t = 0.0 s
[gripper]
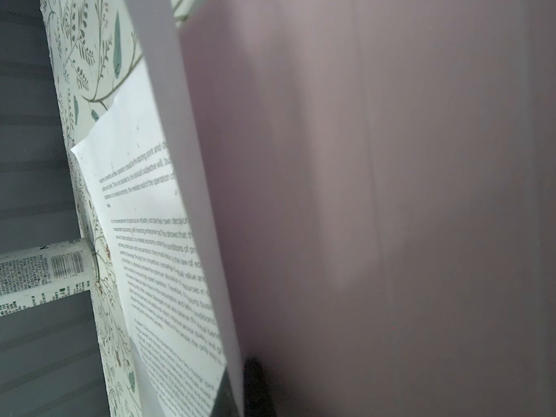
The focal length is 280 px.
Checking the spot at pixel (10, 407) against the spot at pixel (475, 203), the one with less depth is the spot at pixel (475, 203).
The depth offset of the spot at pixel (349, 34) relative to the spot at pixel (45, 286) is -19.8 cm.
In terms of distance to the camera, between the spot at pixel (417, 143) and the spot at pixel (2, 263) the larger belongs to the spot at pixel (2, 263).
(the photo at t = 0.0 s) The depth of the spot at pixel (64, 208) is 37.0 cm.
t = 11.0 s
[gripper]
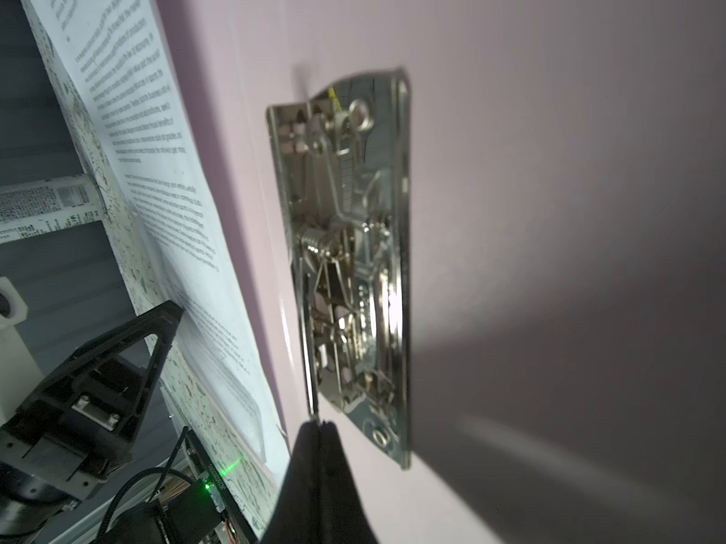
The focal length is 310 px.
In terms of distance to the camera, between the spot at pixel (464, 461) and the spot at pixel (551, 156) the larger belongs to the spot at pixel (464, 461).
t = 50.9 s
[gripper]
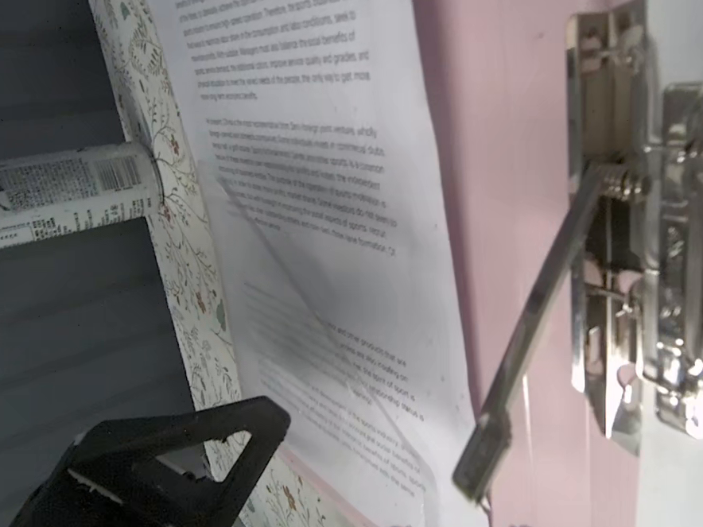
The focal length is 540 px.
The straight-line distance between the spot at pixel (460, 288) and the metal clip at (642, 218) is 6.9 cm.
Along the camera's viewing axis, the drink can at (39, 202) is 43.1 cm out.
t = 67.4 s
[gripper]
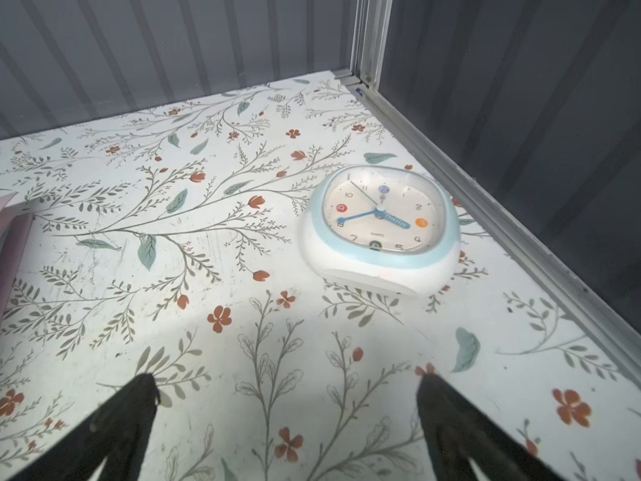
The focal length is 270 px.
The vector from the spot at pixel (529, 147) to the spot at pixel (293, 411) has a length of 28.2 cm.
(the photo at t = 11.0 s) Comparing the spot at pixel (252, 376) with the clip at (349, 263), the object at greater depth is the spot at pixel (252, 376).
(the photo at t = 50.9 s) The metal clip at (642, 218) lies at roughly 9.9 cm from the camera.
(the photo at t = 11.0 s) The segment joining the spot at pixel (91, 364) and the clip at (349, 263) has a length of 20.4 cm.
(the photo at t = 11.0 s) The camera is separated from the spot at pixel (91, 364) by 17.5 cm.
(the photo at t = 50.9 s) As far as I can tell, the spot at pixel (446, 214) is 15.7 cm from the camera.
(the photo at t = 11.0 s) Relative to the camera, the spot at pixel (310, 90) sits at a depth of 6.6 cm.
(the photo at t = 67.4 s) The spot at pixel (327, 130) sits 31.0 cm from the camera.
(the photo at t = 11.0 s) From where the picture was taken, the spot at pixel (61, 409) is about 16.2 cm away.
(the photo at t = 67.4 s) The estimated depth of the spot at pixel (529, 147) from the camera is 26.3 cm.
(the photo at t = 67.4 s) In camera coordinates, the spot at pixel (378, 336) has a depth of 17.2 cm.
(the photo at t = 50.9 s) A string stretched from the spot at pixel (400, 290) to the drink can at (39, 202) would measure 33.5 cm.
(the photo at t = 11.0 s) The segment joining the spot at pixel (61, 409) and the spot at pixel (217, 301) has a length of 11.4 cm.
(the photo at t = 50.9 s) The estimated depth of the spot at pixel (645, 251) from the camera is 10.1 cm.
